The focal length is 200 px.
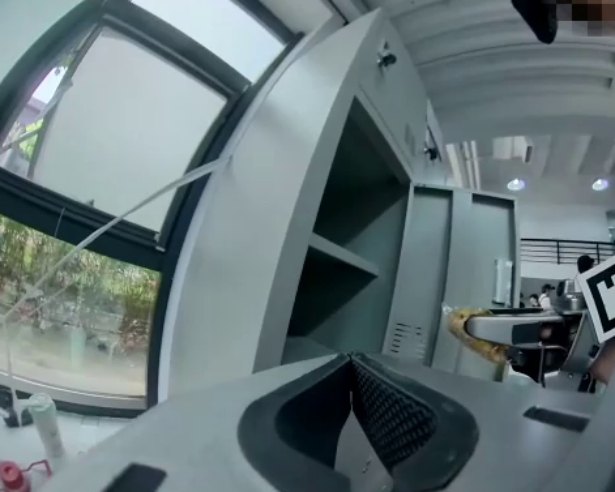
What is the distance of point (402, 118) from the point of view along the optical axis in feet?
1.237

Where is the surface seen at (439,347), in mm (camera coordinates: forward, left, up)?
(285, -238, -190)

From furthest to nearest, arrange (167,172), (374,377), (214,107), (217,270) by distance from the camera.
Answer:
1. (214,107)
2. (167,172)
3. (217,270)
4. (374,377)

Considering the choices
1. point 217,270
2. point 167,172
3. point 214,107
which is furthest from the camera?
point 214,107

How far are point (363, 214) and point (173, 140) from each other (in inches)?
33.15

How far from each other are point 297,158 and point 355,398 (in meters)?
0.239

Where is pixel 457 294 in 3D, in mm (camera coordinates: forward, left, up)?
(302, -283, -91)

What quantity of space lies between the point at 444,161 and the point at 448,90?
1298 millimetres

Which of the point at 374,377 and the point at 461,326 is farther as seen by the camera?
the point at 461,326

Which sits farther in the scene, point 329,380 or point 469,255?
point 469,255

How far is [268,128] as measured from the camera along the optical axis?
388 mm

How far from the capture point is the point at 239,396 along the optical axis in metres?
0.067

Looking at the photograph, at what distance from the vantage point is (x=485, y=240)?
0.311m

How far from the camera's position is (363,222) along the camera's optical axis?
0.496 m

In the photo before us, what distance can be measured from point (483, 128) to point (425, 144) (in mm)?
1475

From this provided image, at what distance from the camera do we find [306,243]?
203 millimetres

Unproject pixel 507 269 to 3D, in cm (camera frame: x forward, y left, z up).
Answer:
(27.2, -39.5, -4.3)

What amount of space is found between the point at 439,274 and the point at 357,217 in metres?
0.261

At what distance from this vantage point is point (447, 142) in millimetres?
1462

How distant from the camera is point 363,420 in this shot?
0.081 metres

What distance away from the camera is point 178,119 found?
2.400 ft

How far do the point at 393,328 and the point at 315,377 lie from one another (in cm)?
33.4

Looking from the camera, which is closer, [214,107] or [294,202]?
[294,202]
